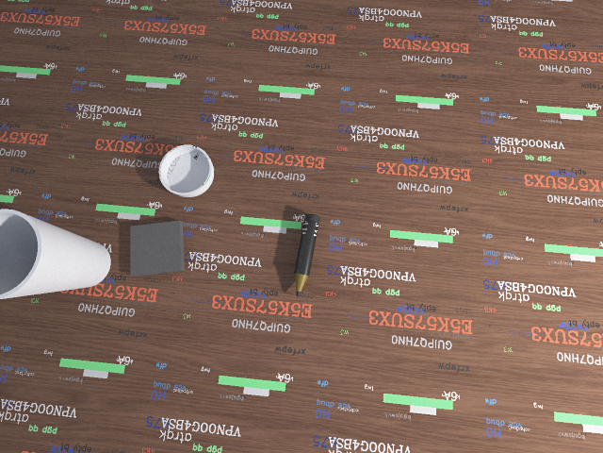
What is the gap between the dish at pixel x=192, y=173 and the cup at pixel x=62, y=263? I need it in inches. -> 4
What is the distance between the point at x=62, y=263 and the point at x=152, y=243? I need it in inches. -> 3
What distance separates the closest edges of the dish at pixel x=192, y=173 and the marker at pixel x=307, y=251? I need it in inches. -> 5
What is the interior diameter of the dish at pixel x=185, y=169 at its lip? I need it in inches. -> 2
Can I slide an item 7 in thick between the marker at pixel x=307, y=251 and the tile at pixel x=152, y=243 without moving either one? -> No
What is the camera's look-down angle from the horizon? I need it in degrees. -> 78
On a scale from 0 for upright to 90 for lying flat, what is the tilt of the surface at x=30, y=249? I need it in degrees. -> 6
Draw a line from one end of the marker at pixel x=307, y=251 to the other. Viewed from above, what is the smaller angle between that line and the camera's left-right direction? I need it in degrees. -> 79
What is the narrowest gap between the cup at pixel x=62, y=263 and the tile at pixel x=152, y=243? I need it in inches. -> 1
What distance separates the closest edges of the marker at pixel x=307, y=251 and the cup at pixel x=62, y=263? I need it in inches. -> 8
